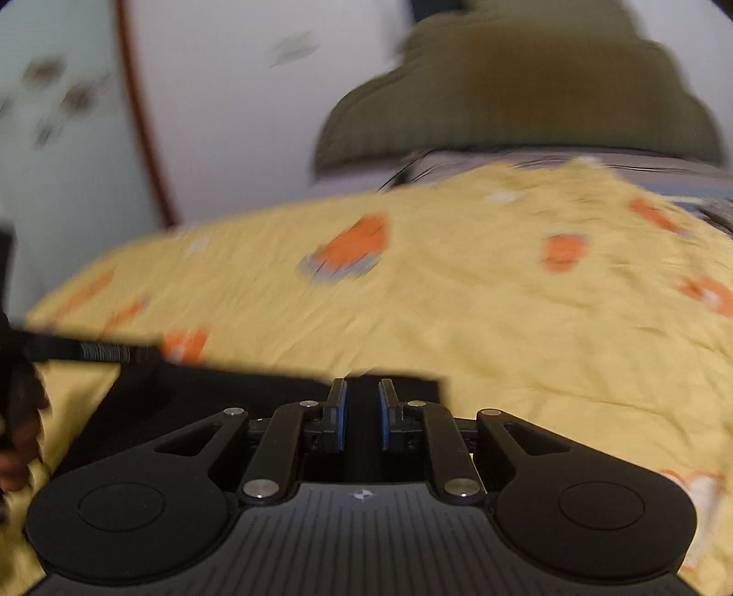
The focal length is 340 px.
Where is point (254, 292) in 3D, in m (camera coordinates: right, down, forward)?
(-0.131, -0.018, 0.389)

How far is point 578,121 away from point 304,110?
3.597 feet

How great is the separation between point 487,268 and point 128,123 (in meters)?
1.657

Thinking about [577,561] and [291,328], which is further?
[291,328]

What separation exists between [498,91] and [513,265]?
106.5cm

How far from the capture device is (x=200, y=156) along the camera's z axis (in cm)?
129.7

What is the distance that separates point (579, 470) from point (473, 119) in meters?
1.324

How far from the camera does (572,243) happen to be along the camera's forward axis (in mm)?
361

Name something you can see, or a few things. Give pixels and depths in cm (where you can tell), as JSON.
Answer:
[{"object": "bedspread", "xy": [504, 298], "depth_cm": 29.5}, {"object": "pants", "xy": [229, 394]}]

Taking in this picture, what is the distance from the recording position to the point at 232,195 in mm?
1392

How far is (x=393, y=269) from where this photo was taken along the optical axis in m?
0.379

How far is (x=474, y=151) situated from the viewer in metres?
1.164

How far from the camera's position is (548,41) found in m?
0.858

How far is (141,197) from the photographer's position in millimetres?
1268

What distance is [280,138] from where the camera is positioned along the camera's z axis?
1.241 meters

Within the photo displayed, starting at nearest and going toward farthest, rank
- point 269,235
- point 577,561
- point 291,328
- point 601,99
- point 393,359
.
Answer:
point 577,561 → point 393,359 → point 291,328 → point 269,235 → point 601,99

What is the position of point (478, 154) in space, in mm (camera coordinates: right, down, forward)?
(397, -544, 1090)

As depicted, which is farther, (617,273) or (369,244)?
(369,244)
